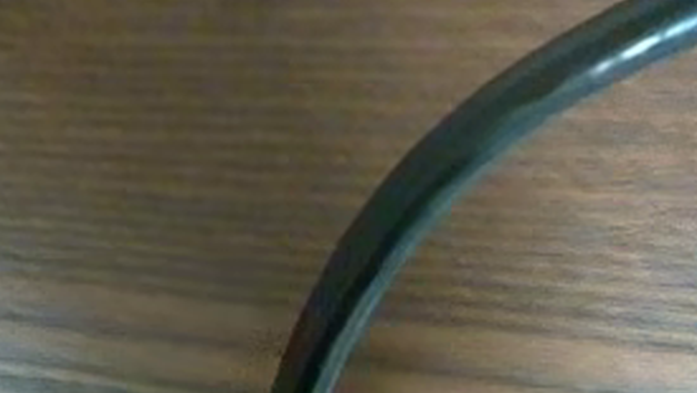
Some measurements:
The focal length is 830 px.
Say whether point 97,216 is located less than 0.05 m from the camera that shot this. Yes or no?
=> No.
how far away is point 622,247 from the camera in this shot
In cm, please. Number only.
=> 10.7
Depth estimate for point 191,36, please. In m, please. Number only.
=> 0.115
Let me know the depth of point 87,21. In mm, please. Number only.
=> 117
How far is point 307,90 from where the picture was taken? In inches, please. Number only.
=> 4.4
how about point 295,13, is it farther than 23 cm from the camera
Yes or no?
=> No.
